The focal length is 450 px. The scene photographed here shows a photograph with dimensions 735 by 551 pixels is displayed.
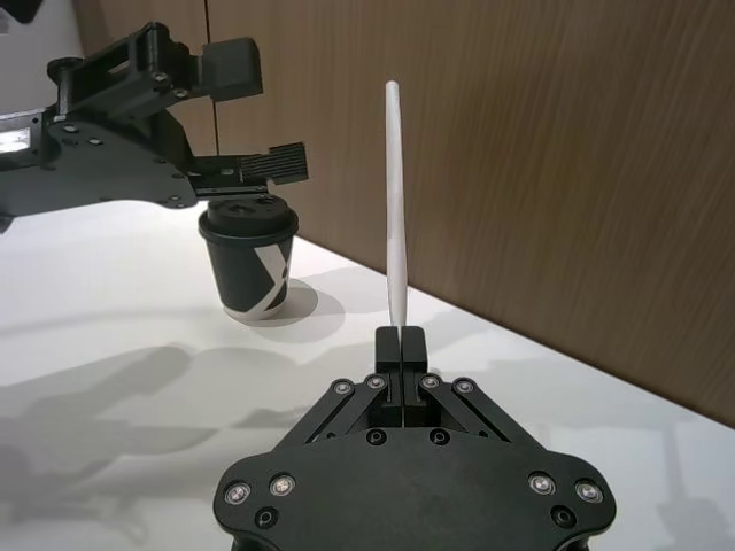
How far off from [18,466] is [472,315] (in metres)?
0.40

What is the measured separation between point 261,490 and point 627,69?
1.177 ft

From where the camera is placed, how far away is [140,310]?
0.45 meters

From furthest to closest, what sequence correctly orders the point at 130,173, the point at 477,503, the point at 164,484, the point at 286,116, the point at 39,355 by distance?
the point at 286,116
the point at 39,355
the point at 164,484
the point at 130,173
the point at 477,503

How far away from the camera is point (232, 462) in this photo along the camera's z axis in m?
0.31

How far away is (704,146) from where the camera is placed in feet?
1.00

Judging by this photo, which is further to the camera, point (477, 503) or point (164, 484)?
point (164, 484)

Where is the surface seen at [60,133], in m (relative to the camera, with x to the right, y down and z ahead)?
(-0.120, -0.055, 0.174)

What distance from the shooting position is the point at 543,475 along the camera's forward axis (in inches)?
4.23

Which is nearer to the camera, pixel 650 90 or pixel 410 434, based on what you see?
pixel 410 434

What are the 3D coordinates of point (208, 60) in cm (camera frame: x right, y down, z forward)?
(-6.5, -8.7, 18.0)

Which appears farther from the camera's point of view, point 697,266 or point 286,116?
point 286,116

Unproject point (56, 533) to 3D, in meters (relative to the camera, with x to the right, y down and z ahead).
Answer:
(-0.184, 0.152, 0.263)

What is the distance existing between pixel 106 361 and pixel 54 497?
0.12m

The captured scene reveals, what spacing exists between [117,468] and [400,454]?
0.890ft

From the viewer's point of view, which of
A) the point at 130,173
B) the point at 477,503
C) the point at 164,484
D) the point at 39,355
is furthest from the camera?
the point at 39,355

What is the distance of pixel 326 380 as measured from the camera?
1.273ft

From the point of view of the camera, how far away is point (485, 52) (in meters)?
0.38

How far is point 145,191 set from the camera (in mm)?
221

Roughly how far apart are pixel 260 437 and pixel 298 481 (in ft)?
0.80

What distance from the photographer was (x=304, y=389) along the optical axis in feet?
1.24

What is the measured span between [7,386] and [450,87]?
442 millimetres

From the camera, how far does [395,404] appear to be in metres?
0.15
